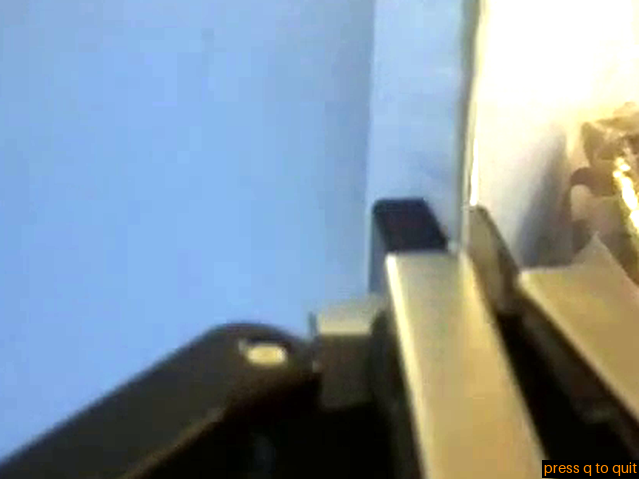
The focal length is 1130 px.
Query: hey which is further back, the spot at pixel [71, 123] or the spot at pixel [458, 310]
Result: the spot at pixel [71, 123]
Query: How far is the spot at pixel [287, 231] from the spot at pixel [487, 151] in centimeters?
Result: 12.5cm
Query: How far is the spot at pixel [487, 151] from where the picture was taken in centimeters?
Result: 38.4cm
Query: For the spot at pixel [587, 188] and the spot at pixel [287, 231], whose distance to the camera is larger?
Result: the spot at pixel [587, 188]
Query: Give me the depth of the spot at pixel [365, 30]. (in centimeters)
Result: 30.0cm
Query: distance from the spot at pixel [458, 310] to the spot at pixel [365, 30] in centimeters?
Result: 18.0cm
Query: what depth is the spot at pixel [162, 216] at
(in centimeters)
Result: 23.5cm
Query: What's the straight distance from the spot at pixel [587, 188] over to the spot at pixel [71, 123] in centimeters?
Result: 27.0cm
